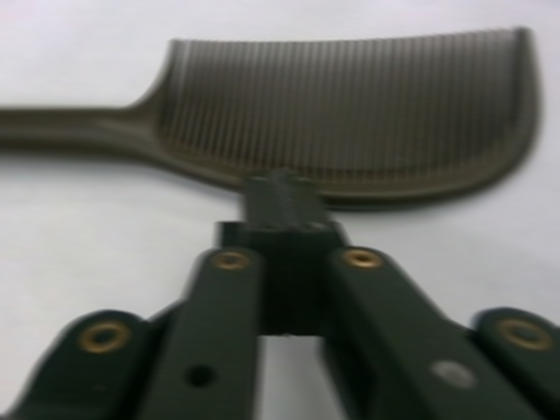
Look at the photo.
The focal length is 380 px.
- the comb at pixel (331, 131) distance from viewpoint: 10.8 cm
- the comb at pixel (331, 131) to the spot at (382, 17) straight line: 4.5 cm
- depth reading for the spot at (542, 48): 11.0 cm
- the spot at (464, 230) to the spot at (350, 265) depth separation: 3.8 cm
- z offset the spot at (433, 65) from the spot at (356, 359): 5.0 cm
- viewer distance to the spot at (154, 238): 11.8 cm
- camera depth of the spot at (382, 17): 12.2 cm
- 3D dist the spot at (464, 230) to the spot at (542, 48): 5.6 cm
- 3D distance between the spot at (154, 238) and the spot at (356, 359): 7.7 cm
